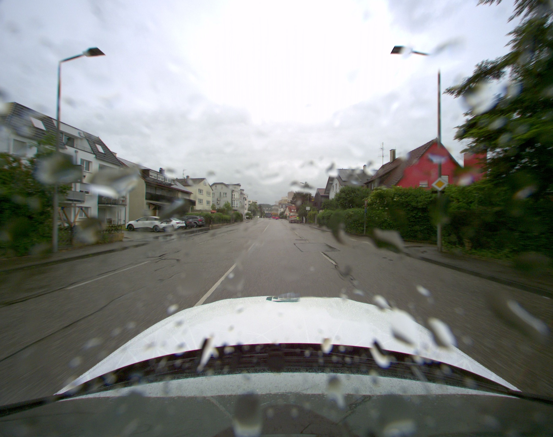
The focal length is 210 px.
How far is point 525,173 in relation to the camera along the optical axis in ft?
20.7

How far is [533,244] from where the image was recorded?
18.7 ft

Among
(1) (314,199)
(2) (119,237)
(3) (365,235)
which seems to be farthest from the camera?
(1) (314,199)

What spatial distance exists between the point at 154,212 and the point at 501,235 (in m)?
37.2

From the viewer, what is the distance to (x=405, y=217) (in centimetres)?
1725

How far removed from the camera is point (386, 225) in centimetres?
1795

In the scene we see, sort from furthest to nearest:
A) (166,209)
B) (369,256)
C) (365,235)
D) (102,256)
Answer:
(166,209) > (365,235) > (102,256) > (369,256)

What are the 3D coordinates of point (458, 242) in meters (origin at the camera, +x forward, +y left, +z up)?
(8.27, -7.10, -0.99)

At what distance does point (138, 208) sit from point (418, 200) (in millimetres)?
36943

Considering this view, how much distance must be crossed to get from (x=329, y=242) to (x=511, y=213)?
7516 mm

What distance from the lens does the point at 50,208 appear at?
901 centimetres

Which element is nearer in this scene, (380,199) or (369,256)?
(369,256)

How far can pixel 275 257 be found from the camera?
7857mm

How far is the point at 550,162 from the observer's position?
200 inches

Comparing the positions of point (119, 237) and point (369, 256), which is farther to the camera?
point (119, 237)

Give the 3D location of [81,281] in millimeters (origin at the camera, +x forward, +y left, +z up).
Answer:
(5118, 4912, -1582)

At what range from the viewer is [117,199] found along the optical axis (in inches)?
1148

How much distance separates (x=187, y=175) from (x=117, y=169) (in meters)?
28.7

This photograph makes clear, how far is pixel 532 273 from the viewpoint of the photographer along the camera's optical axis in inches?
201

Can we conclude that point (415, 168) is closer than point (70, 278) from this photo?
No

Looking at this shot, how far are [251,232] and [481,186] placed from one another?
16.9 metres

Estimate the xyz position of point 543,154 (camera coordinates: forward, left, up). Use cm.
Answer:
(540, -686, 161)

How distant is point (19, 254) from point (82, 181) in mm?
3408
